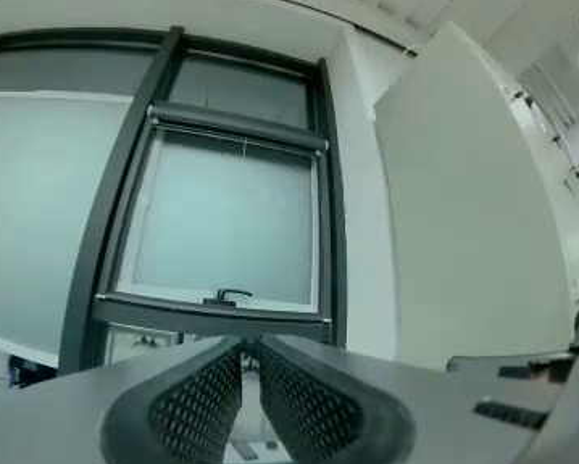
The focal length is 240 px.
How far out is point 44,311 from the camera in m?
0.574

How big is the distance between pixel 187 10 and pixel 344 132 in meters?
1.107

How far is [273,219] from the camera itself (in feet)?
3.335

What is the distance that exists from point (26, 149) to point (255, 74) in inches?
52.57

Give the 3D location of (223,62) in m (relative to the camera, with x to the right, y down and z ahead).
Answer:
(-0.377, -1.058, 1.271)

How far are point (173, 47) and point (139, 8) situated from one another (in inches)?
14.63

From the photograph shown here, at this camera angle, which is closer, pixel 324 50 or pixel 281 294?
pixel 281 294

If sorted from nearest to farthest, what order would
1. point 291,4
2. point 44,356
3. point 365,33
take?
point 44,356 < point 291,4 < point 365,33

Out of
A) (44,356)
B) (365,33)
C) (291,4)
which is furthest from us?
(365,33)

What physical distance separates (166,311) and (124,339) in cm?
22.9

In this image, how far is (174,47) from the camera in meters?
1.009

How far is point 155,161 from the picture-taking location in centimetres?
89.2

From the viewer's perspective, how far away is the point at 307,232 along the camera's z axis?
1.056 m

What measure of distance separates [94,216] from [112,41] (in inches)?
48.87

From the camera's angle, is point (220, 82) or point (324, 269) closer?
point (324, 269)

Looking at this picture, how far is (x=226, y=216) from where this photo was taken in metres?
0.947

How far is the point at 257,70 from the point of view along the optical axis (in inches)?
53.10

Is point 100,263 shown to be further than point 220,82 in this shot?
No

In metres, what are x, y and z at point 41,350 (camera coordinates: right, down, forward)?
(-0.839, 0.434, 0.534)

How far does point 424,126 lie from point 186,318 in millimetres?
924

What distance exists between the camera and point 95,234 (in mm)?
640

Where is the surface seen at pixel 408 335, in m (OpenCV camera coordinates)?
(0.306, 0.261, 0.577)

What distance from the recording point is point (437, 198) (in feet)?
1.856
